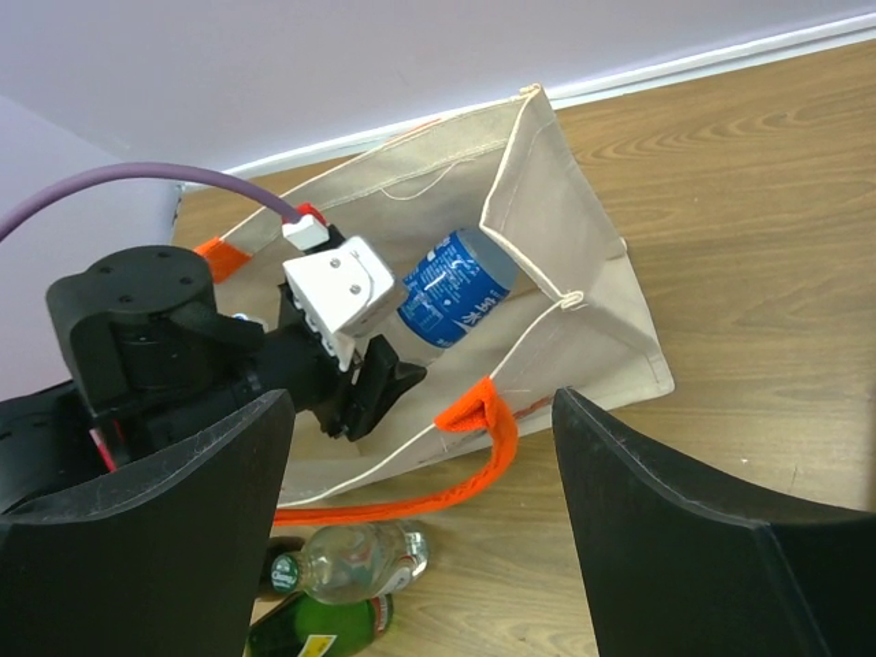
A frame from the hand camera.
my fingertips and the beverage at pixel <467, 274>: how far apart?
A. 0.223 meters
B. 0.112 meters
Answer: A
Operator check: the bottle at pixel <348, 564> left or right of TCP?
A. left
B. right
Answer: A
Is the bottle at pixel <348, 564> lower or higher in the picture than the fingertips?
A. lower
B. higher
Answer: A
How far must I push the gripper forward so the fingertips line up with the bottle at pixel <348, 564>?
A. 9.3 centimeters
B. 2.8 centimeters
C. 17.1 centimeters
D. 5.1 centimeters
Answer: D
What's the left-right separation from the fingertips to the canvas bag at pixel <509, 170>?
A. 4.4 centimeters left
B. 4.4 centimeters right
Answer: B
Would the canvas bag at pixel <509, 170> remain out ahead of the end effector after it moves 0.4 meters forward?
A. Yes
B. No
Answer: B
